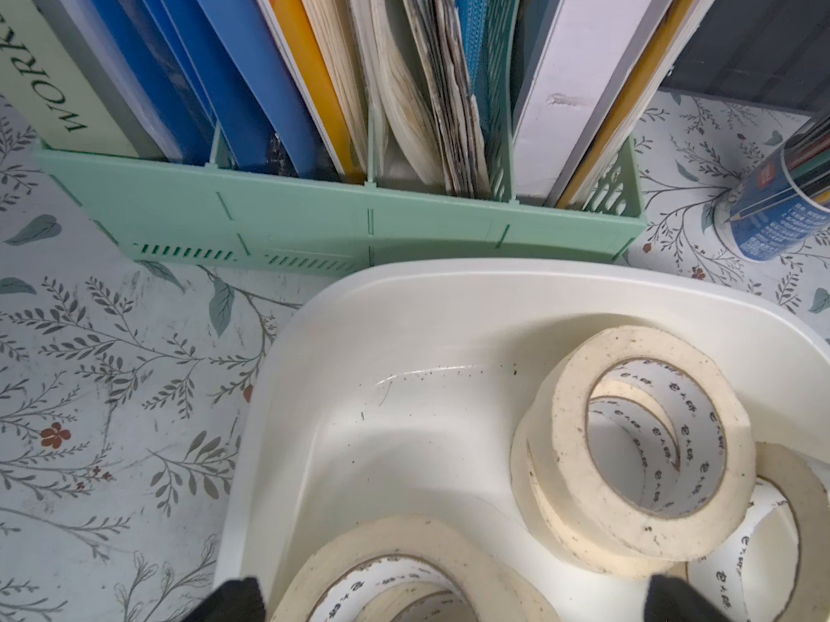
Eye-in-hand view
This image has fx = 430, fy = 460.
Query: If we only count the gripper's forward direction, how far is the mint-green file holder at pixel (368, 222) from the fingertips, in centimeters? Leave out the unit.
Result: 19.5
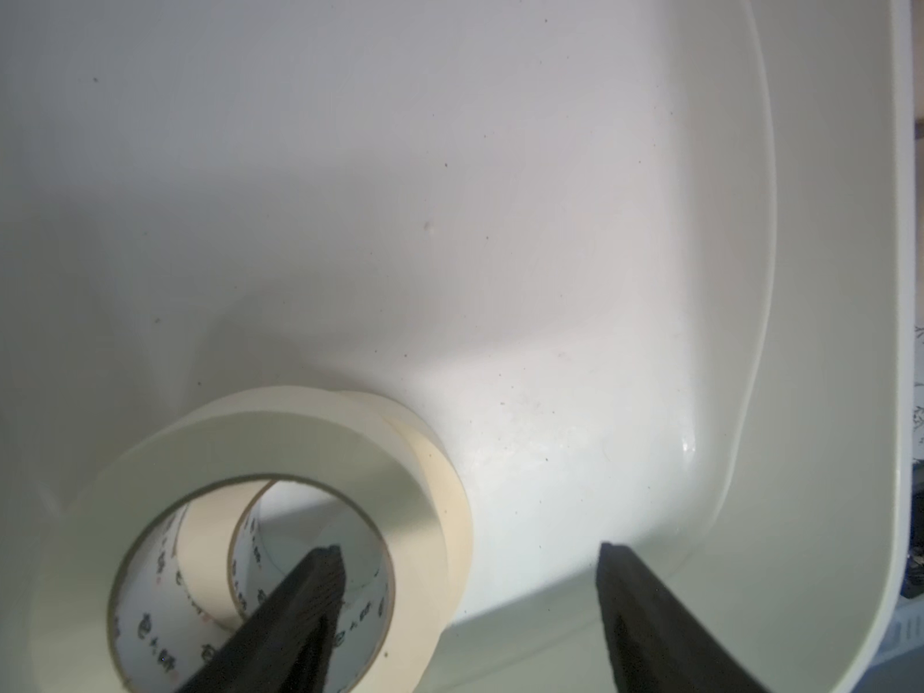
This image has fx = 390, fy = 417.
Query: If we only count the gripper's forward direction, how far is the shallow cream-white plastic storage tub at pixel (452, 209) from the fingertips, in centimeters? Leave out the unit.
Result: 13.6
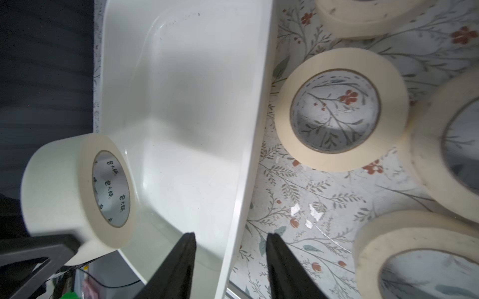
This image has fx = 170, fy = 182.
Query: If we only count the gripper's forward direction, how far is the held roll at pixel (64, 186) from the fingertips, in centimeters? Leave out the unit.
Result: 4.1
